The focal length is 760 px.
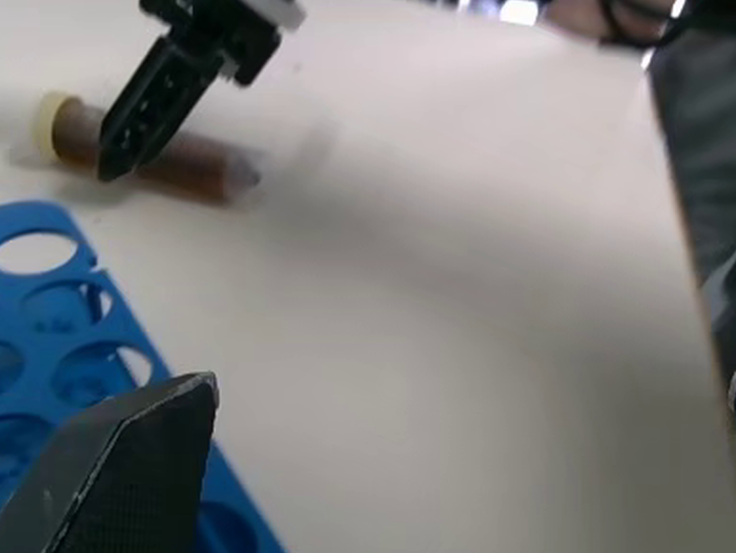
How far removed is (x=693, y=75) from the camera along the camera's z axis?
2.382 ft

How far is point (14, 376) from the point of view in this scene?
22.1cm

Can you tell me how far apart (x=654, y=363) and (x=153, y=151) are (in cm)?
24.8

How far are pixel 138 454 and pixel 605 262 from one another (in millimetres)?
333

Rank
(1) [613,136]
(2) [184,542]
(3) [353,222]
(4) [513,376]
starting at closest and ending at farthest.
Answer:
(2) [184,542] → (4) [513,376] → (3) [353,222] → (1) [613,136]

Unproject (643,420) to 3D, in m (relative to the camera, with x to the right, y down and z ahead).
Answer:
(0.107, 0.056, 0.284)

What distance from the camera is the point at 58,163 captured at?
38.0 cm

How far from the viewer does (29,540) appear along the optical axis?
0.200 feet

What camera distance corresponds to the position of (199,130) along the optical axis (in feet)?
1.412

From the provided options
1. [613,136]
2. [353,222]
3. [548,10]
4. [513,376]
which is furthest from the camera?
[548,10]

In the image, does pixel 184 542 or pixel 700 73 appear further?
pixel 700 73

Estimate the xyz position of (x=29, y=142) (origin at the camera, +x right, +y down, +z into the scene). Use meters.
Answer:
(-0.173, -0.069, 0.398)

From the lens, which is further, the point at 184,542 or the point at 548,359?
the point at 548,359

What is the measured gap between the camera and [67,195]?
0.364m

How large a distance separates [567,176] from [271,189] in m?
0.178

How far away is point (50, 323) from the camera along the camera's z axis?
0.242 meters

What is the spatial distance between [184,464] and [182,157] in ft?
1.000

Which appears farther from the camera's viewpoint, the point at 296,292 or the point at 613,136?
the point at 613,136

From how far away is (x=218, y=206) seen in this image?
1.214 feet

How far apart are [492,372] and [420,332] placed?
3.5cm

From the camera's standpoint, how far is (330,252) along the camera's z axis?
352 millimetres

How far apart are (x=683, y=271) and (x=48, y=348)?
11.79 inches

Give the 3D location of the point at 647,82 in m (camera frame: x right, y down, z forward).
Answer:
(0.230, -0.159, 0.617)
